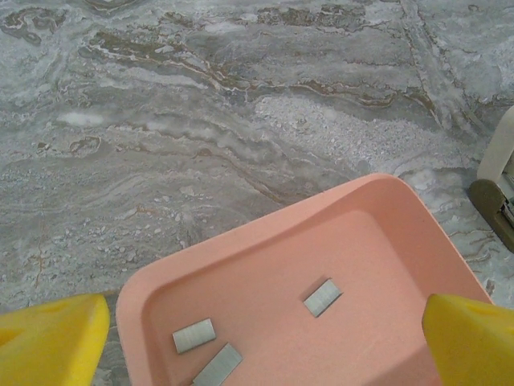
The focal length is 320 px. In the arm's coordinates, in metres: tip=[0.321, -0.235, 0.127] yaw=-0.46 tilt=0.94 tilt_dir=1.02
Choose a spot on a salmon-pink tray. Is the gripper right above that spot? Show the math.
Salmon-pink tray: pixel (265, 241)
Spot straight below the gripper: (244, 336)
Offset right in the picture ≈ 0.011 m
Offset up in the picture ≈ 0.056 m
Picture right, in the arm's axes = (cos(yaw), sin(yaw)) = (cos(-0.46), sin(-0.46)) = (0.896, -0.444)
Picture up, in the arm's axes = (-sin(yaw), cos(yaw)) = (0.444, 0.896)
Move = offset right × picture right + offset up × picture up = 0.011 × (0.896, -0.444) + 0.056 × (0.444, 0.896) = (0.035, 0.045) m
Target = tip + move = (0.321, -0.235) + (0.035, 0.045) = (0.356, -0.190) m
Length of the move = √(0.035² + 0.045²) = 0.057 m
Lined up (within 0.02 m)? 0.057 ≥ 0.02, so no
